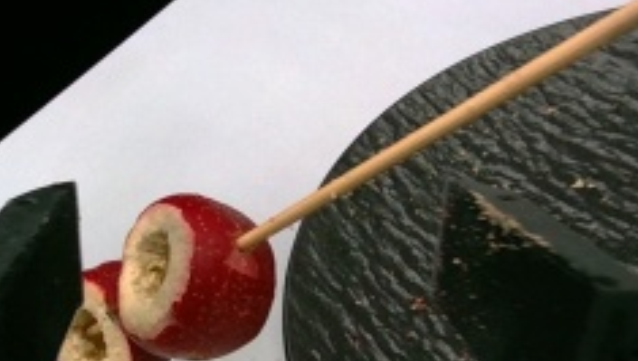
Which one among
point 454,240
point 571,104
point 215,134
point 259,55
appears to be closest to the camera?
point 454,240

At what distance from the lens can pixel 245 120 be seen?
33.2 centimetres

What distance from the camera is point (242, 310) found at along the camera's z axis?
5.09 inches

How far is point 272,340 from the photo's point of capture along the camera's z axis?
0.222 metres

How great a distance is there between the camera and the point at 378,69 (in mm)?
315

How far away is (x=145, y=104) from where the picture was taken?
1.286 feet

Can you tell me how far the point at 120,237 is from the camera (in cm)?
30.5

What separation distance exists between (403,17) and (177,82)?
153mm

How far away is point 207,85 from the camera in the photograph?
37.6 centimetres

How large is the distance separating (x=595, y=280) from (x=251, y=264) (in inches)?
2.85

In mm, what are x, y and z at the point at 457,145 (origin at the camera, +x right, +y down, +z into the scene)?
(51, -13, 234)

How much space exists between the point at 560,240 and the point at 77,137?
37.7cm

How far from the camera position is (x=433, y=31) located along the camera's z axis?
319 millimetres

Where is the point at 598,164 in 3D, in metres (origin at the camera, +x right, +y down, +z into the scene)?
(0.090, -0.005, 0.210)

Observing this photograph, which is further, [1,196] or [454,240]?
[1,196]

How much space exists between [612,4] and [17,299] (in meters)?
0.281

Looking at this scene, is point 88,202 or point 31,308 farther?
point 88,202

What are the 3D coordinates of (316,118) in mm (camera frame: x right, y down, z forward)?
(-2, -32, 307)

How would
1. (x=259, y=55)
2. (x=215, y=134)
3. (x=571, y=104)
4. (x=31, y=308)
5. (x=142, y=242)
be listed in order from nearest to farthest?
(x=31, y=308), (x=142, y=242), (x=571, y=104), (x=215, y=134), (x=259, y=55)

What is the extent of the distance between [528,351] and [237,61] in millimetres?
322

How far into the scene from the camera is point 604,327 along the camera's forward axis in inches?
2.94

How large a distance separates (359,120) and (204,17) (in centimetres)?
20.8

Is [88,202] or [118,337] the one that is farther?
[88,202]
